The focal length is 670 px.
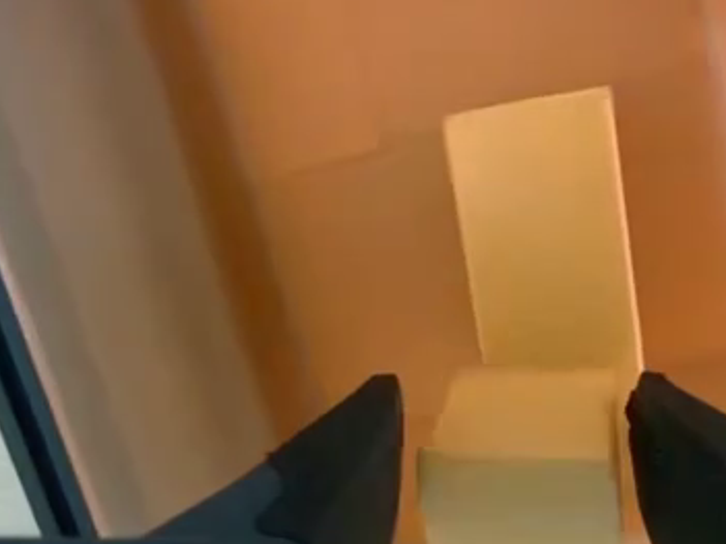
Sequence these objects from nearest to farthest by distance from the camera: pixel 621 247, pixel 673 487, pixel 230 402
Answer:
pixel 673 487 → pixel 621 247 → pixel 230 402

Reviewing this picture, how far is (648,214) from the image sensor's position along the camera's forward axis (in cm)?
14.2

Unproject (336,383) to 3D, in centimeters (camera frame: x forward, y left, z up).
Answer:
(17.3, 0.6, -2.9)

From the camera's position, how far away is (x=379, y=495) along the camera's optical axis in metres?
0.087

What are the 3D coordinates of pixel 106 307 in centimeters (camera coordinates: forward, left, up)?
(13.4, 4.8, -0.7)

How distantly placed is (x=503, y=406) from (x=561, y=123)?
5.0 centimetres

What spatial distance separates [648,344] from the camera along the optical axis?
0.146 metres

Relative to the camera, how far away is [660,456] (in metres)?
0.084

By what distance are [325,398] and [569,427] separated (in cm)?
8.5

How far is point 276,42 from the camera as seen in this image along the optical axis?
16.4 cm

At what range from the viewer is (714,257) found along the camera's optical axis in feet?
0.455

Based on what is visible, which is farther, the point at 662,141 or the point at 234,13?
the point at 234,13

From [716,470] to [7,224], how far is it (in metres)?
0.111

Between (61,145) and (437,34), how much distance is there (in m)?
0.081

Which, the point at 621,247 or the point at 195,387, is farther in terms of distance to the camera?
the point at 195,387

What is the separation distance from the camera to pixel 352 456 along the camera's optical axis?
0.250 ft

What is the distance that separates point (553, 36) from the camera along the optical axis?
0.469ft

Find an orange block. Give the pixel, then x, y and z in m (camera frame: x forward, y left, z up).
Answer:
[520,507], at (0.098, -0.024, -0.036)
